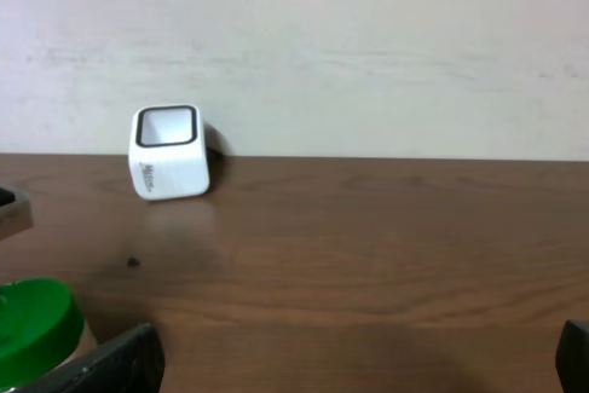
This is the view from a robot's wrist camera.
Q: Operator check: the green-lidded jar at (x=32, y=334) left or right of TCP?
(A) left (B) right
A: A
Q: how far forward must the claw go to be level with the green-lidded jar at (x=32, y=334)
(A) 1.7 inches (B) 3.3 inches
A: B
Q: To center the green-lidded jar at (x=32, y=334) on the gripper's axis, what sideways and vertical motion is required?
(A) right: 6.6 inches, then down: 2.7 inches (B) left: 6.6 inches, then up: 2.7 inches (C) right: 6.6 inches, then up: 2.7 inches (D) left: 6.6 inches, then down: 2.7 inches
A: D
